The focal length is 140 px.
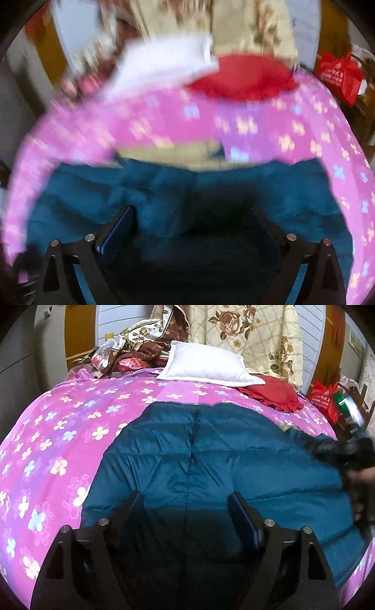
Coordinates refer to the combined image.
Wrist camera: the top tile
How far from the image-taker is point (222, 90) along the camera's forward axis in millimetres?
329

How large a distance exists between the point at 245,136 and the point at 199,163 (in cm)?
10.9

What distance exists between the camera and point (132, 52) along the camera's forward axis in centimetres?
44.1

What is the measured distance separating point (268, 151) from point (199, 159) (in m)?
0.132

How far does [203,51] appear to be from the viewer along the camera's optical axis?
41.6cm

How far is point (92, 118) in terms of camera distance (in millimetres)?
360

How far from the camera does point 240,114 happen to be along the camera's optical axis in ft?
0.966

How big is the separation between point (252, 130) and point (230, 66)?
224 millimetres

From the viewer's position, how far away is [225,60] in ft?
1.133

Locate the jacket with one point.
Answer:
(164, 194)

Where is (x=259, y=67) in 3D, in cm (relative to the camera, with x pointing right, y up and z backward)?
(22.1, 30.7, -33.3)

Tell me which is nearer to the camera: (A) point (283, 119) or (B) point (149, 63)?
(A) point (283, 119)

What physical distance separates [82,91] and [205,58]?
61.2cm

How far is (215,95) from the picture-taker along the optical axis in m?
0.328

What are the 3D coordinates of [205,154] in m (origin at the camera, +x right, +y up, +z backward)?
(0.029, 0.021, -0.244)

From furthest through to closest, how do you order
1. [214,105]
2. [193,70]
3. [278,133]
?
1. [193,70]
2. [214,105]
3. [278,133]

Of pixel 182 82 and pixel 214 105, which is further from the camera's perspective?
pixel 182 82

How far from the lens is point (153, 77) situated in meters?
0.397
